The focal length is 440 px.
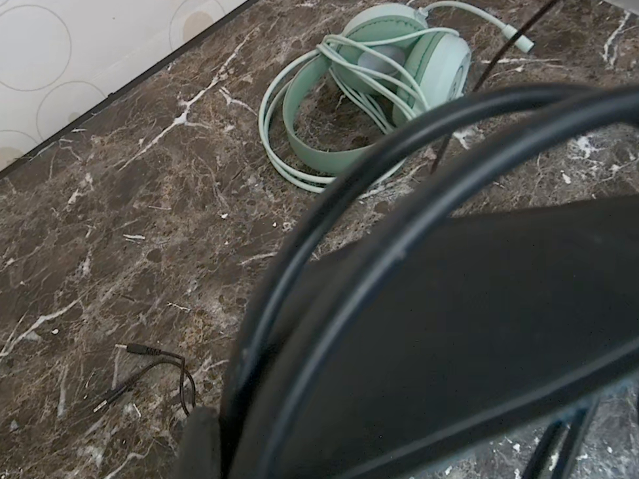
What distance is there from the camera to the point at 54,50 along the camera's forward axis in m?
0.477

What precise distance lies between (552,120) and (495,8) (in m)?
0.629

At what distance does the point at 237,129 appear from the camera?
0.524m

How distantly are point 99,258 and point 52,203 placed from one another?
4.09 inches

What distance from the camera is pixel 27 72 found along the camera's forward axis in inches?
18.47

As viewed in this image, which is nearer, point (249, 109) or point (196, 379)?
point (196, 379)

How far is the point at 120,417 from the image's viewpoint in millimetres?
392

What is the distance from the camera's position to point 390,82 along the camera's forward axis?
1.503ft

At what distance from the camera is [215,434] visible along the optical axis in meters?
0.078

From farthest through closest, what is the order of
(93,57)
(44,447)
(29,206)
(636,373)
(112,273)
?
(93,57) → (29,206) → (112,273) → (44,447) → (636,373)

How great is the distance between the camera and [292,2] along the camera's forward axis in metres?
0.619

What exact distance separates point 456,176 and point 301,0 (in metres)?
0.639

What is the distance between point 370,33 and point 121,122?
325 mm

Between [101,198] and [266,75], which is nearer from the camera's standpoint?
[101,198]

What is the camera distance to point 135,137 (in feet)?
1.696

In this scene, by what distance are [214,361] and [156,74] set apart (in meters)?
0.375

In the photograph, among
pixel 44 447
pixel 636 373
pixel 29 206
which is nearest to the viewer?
pixel 636 373

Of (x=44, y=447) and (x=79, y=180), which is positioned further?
(x=79, y=180)

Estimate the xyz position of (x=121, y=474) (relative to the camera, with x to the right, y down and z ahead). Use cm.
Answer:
(-17.1, 18.7, 37.5)

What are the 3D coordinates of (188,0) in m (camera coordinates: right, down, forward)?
(-0.189, -0.322, 0.578)

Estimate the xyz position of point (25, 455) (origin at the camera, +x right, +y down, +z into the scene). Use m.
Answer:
(-0.265, 0.182, 0.374)

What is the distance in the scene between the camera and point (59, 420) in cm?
38.7

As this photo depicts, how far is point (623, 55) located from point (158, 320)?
596 mm
